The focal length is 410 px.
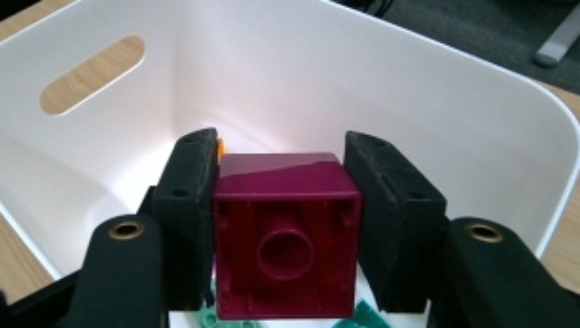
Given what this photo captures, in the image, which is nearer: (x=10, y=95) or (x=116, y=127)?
(x=10, y=95)

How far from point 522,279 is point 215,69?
28.4 centimetres

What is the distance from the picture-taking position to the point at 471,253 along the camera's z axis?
0.071 meters

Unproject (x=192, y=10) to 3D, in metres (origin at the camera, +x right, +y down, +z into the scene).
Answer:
(-0.070, -0.110, 0.286)

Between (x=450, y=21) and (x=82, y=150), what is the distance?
161.6cm

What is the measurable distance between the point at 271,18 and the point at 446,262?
0.701ft

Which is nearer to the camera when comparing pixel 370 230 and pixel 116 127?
pixel 370 230

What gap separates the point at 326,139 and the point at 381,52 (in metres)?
0.087

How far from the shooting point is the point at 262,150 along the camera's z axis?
340 millimetres

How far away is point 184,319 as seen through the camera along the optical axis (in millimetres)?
260

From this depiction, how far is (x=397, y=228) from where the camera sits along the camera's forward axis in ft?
0.259

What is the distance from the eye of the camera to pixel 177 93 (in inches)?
13.01

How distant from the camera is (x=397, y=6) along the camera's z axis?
5.510ft

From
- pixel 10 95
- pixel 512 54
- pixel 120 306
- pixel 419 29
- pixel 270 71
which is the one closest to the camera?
pixel 120 306

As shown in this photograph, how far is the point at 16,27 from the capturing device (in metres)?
0.483

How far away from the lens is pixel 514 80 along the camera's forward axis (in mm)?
186

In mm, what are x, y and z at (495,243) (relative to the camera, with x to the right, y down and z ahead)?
(34, 13, 73)

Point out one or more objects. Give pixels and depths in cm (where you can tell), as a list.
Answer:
- maroon brick [285, 247]
- bin [416, 46]: 20.7 cm
